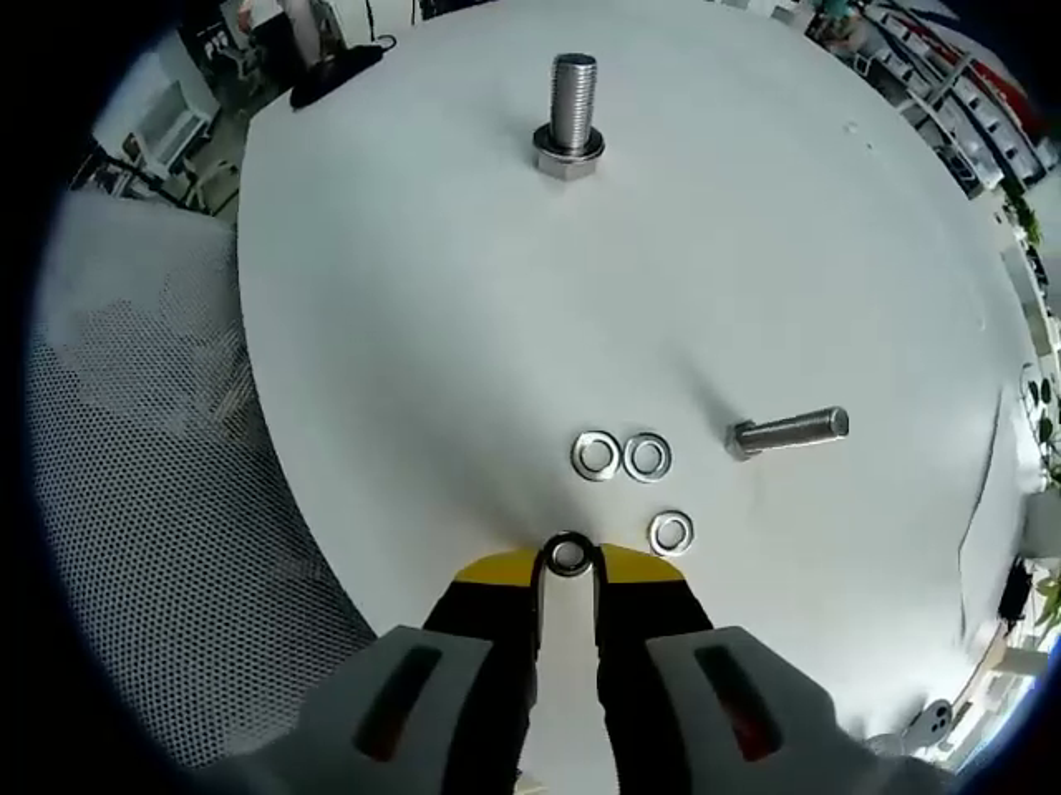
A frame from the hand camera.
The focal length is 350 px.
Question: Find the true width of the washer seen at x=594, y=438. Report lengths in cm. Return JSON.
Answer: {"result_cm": 1.9}

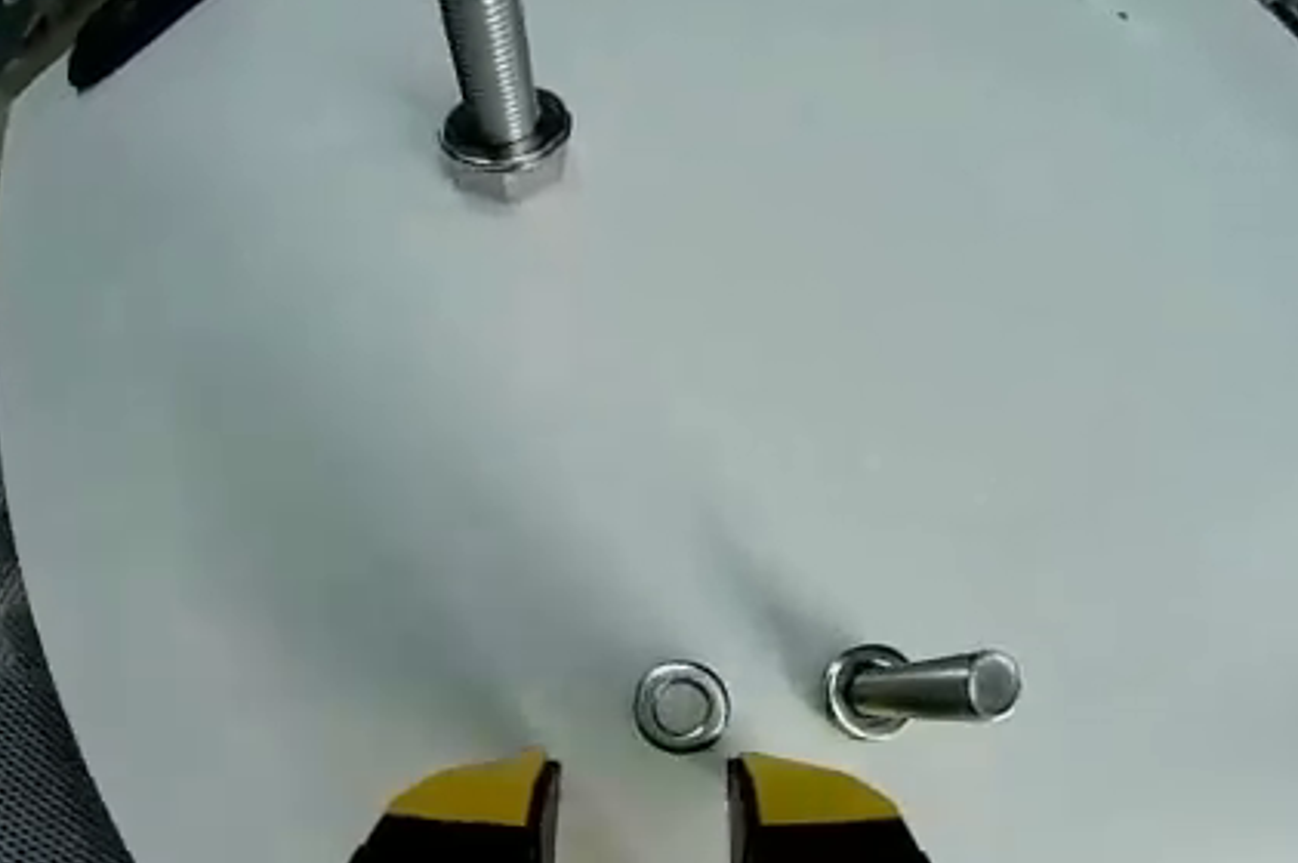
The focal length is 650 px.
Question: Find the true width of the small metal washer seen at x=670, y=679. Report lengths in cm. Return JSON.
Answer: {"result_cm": 1.9}

